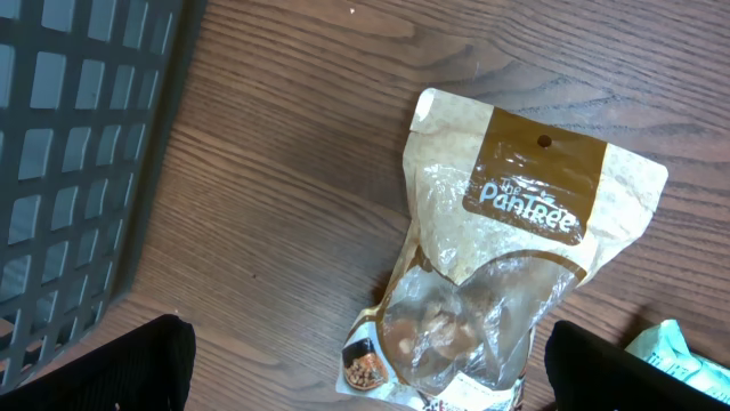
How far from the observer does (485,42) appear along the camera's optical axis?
0.779 feet

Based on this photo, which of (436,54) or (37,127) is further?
(436,54)

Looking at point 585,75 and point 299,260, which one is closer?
point 585,75

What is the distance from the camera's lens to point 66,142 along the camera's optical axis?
18.7 cm

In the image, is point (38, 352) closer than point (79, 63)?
No

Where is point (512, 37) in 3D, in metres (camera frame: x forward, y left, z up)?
(0.234, -0.093, 0.108)

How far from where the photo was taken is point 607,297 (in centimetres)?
25.3

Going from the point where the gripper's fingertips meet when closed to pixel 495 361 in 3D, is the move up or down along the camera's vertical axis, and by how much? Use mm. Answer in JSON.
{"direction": "down", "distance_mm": 62}

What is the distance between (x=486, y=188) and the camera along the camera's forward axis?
21.8 cm

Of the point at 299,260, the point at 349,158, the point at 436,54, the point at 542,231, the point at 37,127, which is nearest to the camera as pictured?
the point at 37,127

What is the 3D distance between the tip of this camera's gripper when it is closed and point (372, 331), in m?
0.18

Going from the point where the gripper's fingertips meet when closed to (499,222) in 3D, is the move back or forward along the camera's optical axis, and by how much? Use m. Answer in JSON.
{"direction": "forward", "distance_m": 0.126}

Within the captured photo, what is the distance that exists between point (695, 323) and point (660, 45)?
0.596 ft

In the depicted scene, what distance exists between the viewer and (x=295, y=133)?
0.900ft

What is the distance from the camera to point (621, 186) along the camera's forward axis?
21.2cm

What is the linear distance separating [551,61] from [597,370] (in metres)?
0.21

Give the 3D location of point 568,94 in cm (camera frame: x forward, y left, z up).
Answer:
(23.4, -12.8, 7.2)

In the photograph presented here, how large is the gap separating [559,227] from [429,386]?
0.439ft

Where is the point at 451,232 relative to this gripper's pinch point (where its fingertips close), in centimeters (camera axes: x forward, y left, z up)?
(13.7, -5.4, 1.8)

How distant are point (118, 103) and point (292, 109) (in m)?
0.11

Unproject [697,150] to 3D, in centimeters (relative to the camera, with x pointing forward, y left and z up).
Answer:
(22.5, -20.3, 3.5)

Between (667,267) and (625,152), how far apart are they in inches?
3.53

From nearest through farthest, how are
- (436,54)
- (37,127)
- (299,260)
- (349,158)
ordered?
(37,127) < (436,54) < (349,158) < (299,260)

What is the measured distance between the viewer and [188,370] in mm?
100

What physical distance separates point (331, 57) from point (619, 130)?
0.20m

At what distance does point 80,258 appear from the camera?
0.781ft

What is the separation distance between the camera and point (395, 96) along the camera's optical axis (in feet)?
0.84
